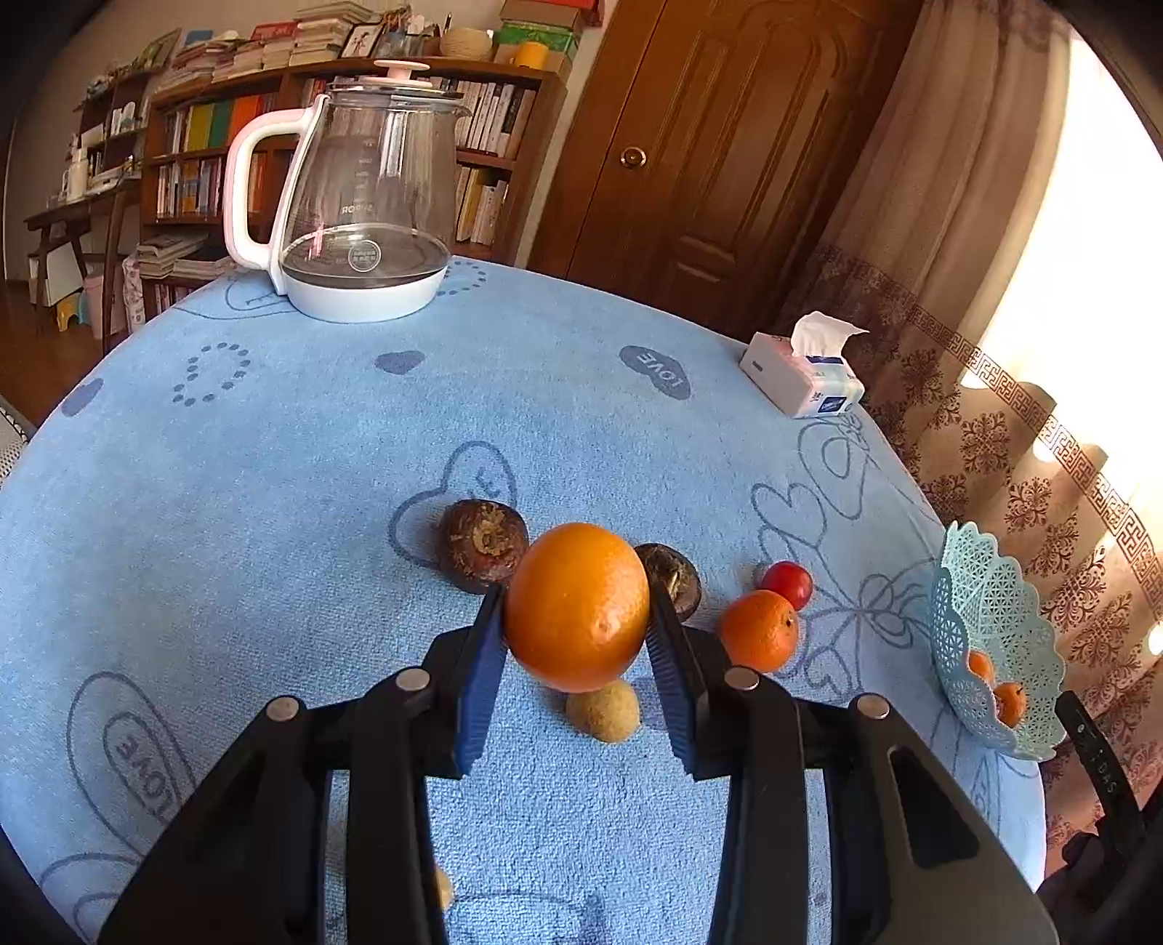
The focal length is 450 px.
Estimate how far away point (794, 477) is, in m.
0.321
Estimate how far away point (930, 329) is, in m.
0.779
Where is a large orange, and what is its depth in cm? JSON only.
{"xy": [579, 592], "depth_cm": 9.9}
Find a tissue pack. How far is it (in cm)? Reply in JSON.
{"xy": [805, 385], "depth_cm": 38.1}
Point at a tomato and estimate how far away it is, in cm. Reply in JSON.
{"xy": [785, 578], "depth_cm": 21.5}
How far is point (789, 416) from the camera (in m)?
0.401
